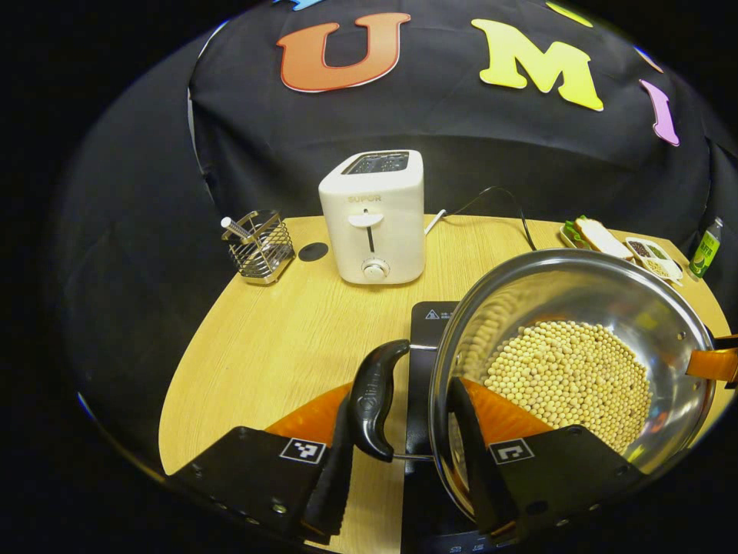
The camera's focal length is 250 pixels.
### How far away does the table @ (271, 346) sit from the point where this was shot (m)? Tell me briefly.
Measured from the camera, the table @ (271, 346) is 0.265 metres away.

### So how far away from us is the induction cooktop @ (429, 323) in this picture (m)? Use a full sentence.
The range from the camera to the induction cooktop @ (429, 323) is 0.207 metres.

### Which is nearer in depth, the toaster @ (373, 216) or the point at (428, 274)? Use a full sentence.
Weighing the toaster @ (373, 216) against the point at (428, 274) for camera distance, the nearer is the toaster @ (373, 216).

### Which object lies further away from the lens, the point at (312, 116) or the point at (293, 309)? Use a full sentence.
Of the point at (312, 116) and the point at (293, 309), the more remote from the camera is the point at (312, 116).

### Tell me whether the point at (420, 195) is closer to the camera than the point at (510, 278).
no

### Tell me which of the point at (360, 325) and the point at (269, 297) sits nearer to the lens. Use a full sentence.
Of the two, the point at (360, 325) and the point at (269, 297), the one nearest the camera is the point at (360, 325).

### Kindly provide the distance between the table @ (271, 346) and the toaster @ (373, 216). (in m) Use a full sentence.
As the crow flies, the table @ (271, 346) to the toaster @ (373, 216) is 0.203 metres.

